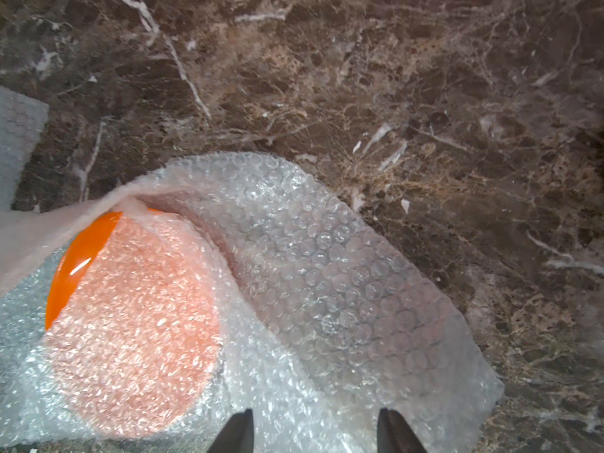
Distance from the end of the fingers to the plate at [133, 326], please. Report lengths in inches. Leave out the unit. 6.3
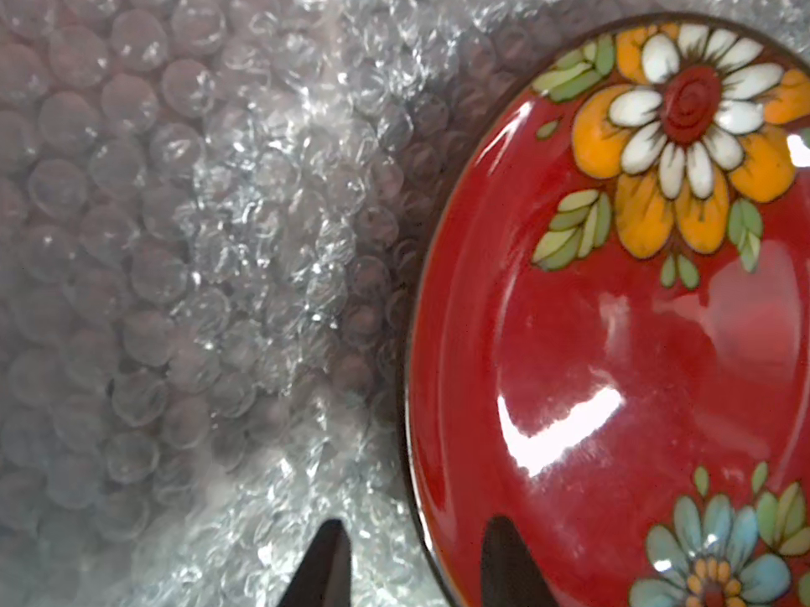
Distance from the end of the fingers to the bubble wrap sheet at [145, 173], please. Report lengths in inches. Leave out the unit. 3.3
